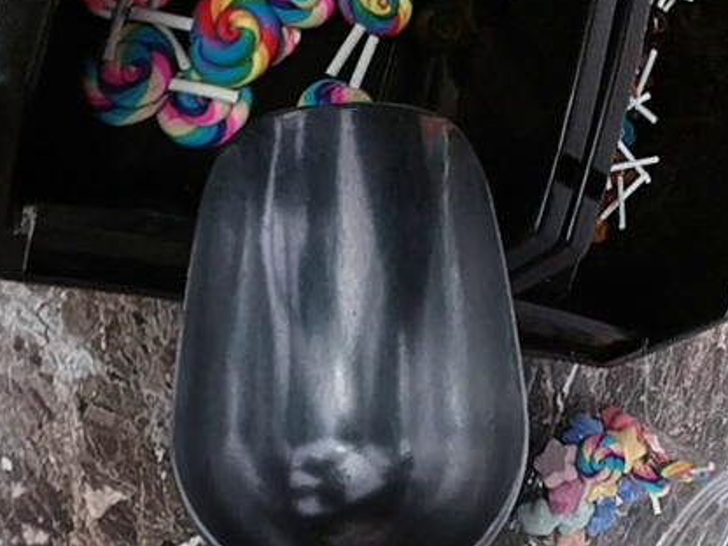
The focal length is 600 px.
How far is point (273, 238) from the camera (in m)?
0.09
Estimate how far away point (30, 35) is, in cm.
7.0
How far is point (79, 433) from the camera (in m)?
0.18
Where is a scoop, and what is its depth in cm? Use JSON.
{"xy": [350, 424], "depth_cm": 8.3}
